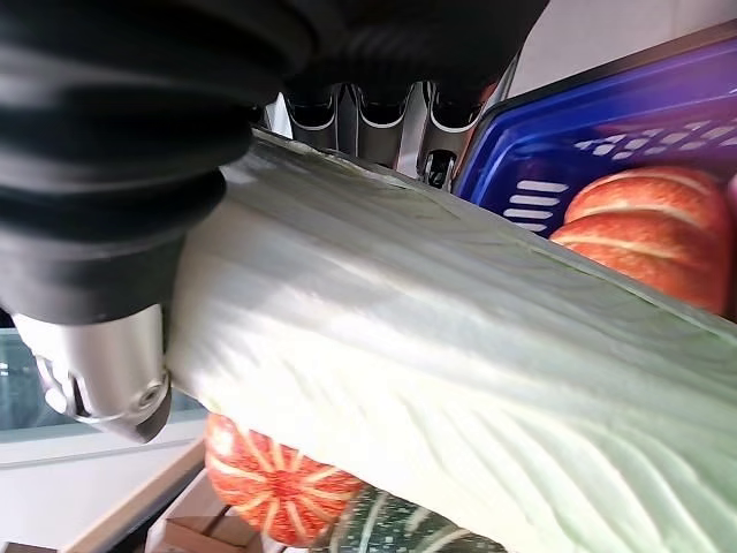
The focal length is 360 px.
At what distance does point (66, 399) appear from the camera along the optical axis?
0.079 m

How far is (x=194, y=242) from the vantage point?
0.297 feet

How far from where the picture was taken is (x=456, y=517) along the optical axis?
0.109 metres

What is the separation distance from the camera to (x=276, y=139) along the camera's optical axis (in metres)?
0.101

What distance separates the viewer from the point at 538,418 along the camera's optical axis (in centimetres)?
9.8

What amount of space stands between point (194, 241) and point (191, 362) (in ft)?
0.102

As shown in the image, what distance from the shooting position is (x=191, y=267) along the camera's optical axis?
0.298 ft

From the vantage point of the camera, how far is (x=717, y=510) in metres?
0.091

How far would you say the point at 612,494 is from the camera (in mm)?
96

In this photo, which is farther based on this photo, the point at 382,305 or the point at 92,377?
the point at 382,305

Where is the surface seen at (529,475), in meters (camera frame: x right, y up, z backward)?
(0.048, -0.049, -0.099)

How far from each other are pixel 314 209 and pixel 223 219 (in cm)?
2.4

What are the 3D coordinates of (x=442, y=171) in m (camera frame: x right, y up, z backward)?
(0.031, 0.042, -0.124)

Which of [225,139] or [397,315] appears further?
[397,315]

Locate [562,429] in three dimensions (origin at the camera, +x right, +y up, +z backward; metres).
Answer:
(0.057, -0.036, -0.098)

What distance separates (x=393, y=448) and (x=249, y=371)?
4.5 cm

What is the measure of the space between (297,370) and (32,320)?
0.177ft

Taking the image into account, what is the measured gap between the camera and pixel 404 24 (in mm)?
61

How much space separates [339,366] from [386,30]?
0.072 metres

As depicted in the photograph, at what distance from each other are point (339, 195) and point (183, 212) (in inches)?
2.04
